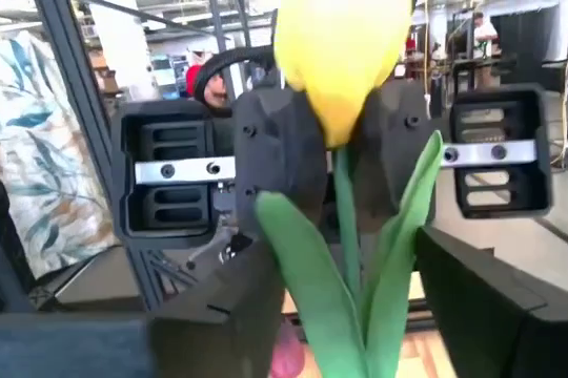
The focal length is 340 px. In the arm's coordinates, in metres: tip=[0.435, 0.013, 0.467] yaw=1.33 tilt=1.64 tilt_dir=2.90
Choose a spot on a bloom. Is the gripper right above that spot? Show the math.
Bloom: at (341, 53)
Spot straight below the gripper: (347, 245)
Error right in the picture: about 0.004 m
Error up in the picture: about 0.003 m
Picture right, in the arm's axes = (cos(yaw), sin(yaw)) = (cos(1.33), sin(1.33)) = (0.238, 0.971)
Picture up, in the arm's axes = (-sin(yaw), cos(yaw)) = (-0.971, 0.238)
Move = error right * picture right + error up * picture up = 0.004 * (0.238, 0.971) + 0.003 * (-0.971, 0.238) = (-0.002, 0.005) m
Goal = tip + move = (0.435, 0.013) + (-0.002, 0.005) = (0.433, 0.018) m
Distance to move = sqrt((-0.002)^2 + 0.005^2) = 0.005 m
Lined up (within 0.02 m)? 0.005 < 0.02, so yes
